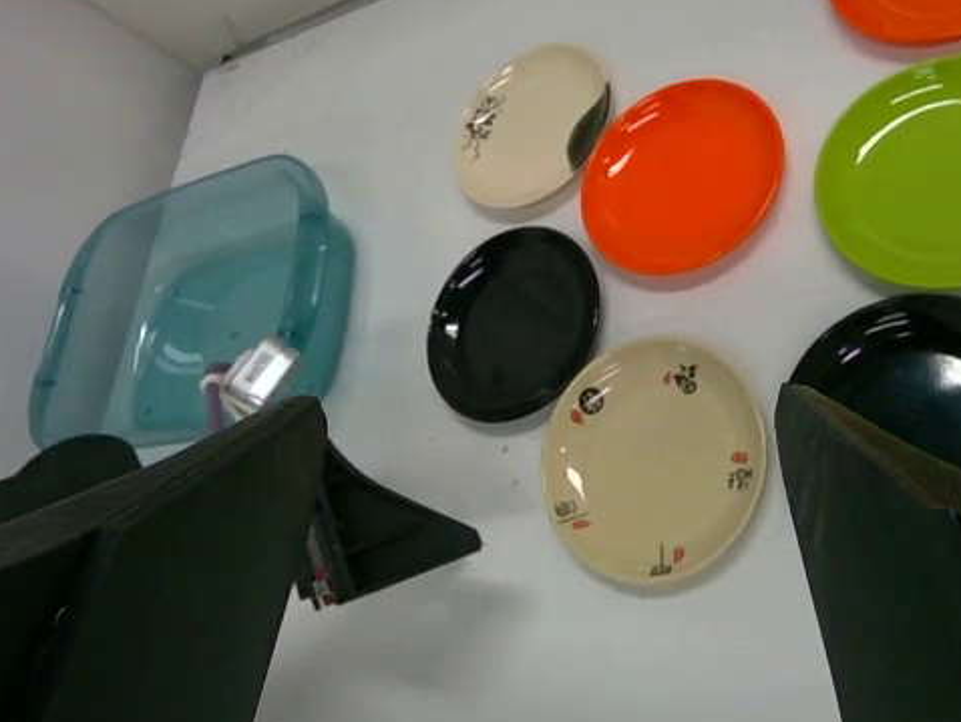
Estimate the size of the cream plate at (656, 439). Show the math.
Physical size ≈ 15.3 cm
Edge pixels: (654, 338), (654, 584)
Apparent size = 584 - 338 = 246 px
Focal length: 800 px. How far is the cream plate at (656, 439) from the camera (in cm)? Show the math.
Depth = focal length · physical size / apparent size = 800 · 15.3 / 246 = 49.8 cm
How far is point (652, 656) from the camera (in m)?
0.455
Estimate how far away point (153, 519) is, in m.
0.090
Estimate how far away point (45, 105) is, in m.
0.873
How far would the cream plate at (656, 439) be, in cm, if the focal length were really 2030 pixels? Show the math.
Depth = focal length · physical size / apparent size = 2030 · 15.3 / 246 = 126.3 cm
